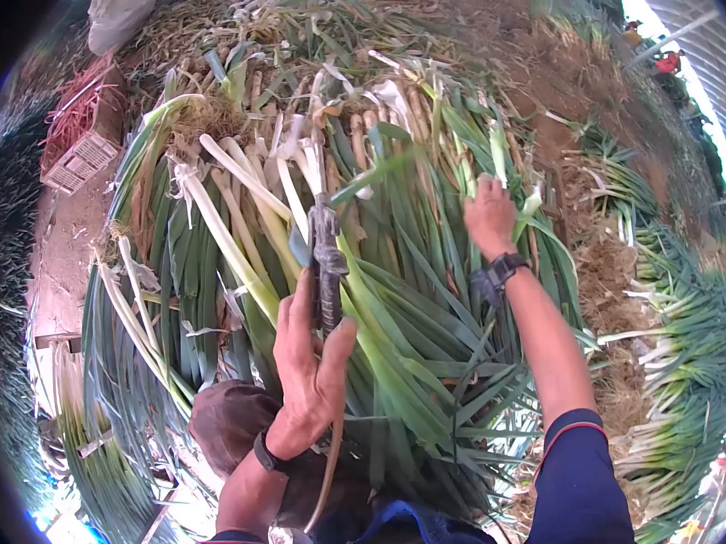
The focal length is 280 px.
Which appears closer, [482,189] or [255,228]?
[482,189]

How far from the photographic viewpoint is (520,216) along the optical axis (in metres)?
0.512

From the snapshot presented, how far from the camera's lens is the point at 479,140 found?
57.6 cm

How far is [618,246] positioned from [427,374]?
1.132 metres

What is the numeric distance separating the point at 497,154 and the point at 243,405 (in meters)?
0.665

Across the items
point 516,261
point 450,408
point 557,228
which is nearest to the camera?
point 516,261

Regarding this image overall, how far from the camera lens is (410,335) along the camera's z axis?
0.465m

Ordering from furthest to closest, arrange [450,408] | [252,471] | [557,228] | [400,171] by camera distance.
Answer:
[557,228] → [400,171] → [450,408] → [252,471]

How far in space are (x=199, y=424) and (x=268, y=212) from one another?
35.7 centimetres

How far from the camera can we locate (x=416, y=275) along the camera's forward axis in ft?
1.704

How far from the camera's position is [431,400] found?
37.2 cm

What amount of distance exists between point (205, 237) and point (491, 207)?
50.2cm

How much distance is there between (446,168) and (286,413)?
577mm

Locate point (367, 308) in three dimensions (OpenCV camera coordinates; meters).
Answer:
(0.006, 0.055, 0.421)

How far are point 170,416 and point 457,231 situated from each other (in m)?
0.733

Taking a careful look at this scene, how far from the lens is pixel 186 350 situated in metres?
0.421

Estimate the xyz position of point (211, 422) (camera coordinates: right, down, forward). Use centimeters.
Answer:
(-19.8, 19.0, 28.1)

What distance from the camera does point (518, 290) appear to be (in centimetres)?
35.5

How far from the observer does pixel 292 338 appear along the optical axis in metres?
0.244

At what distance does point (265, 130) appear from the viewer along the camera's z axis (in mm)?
522

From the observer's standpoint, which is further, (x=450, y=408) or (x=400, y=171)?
(x=400, y=171)

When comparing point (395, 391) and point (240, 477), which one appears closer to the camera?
point (240, 477)

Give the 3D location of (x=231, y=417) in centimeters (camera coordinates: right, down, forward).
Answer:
(-17.3, 18.4, 29.5)
